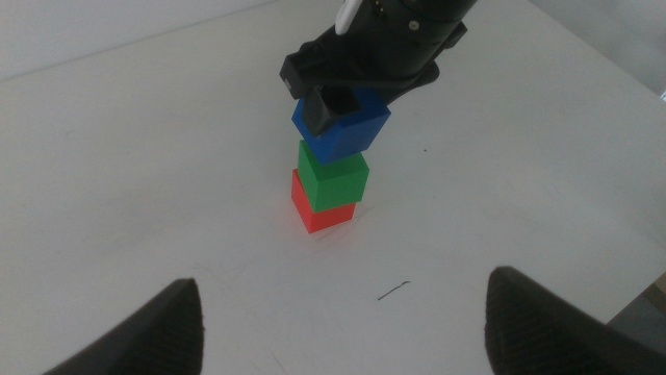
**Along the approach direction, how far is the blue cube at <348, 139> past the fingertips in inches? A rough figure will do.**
Roughly 10 in

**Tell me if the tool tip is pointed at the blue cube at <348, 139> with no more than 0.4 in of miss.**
No

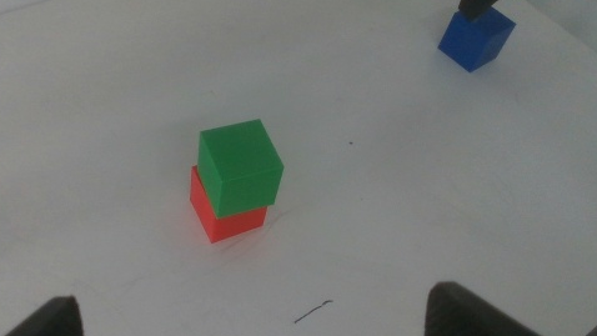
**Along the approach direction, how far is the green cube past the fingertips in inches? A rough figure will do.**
Roughly 12 in

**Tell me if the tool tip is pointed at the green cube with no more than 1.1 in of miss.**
No

